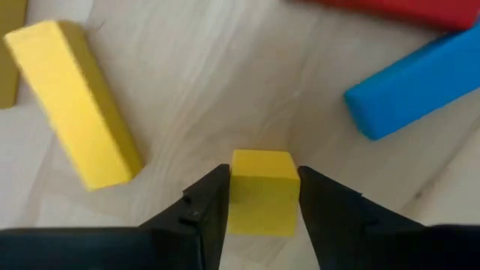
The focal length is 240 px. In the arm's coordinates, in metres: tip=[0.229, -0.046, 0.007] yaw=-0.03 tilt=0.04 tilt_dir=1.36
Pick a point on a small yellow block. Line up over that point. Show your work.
Small yellow block: at (261, 190)
Where the gripper would land: (264, 179)
Gap right in the picture ≈ -0.002 m
Gap up in the picture ≈ -0.001 m
Picture right, in the arm's axes = (cos(yaw), sin(yaw)) = (cos(-0.03), sin(-0.03)) = (1.000, -0.030)
Picture up, in the arm's axes = (-sin(yaw), cos(yaw)) = (0.030, 1.000)
Move = gap right * picture right + gap up * picture up = -0.002 * (1.000, -0.030) + (-0.001) * (0.030, 1.000) = (-0.002, -0.001) m
New position = tip + move = (0.229, -0.046) + (-0.002, -0.001) = (0.227, -0.047) m
Distance to move = sqrt((-0.002)^2 + (-0.001)^2) = 0.002 m
Lined up before moving (within 0.02 m)? 0.002 < 0.02, so yes
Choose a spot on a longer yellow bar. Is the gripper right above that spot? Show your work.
Longer yellow bar: at (75, 101)
Where the gripper would land: (264, 179)
Gap right in the picture ≈ -0.085 m
Gap up in the picture ≈ 0.034 m
Picture right, in the arm's axes = (cos(yaw), sin(yaw)) = (cos(-0.03), sin(-0.03)) = (1.000, -0.030)
Picture up, in the arm's axes = (-sin(yaw), cos(yaw)) = (0.030, 1.000)
Move = gap right * picture right + gap up * picture up = -0.085 * (1.000, -0.030) + 0.034 * (0.030, 1.000) = (-0.084, 0.037) m
New position = tip + move = (0.229, -0.046) + (-0.084, 0.037) = (0.145, -0.009) m
Distance to move = sqrt((-0.084)^2 + 0.037^2) = 0.092 m
Lined up (within 0.02 m)? 0.092 >= 0.02, so no
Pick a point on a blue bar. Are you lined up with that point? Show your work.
Blue bar: at (414, 85)
Where the gripper would land: (264, 179)
Gap right in the picture ≈ 0.064 m
Gap up in the picture ≈ 0.041 m
Picture right, in the arm's axes = (cos(yaw), sin(yaw)) = (cos(-0.03), sin(-0.03)) = (1.000, -0.030)
Picture up, in the arm's axes = (-sin(yaw), cos(yaw)) = (0.030, 1.000)
Move = gap right * picture right + gap up * picture up = 0.064 * (1.000, -0.030) + 0.041 * (0.030, 1.000) = (0.065, 0.039) m
New position = tip + move = (0.229, -0.046) + (0.065, 0.039) = (0.294, -0.007) m
Distance to move = sqrt(0.065^2 + 0.039^2) = 0.076 m
Lined up (within 0.02 m)? 0.076 >= 0.02, so no
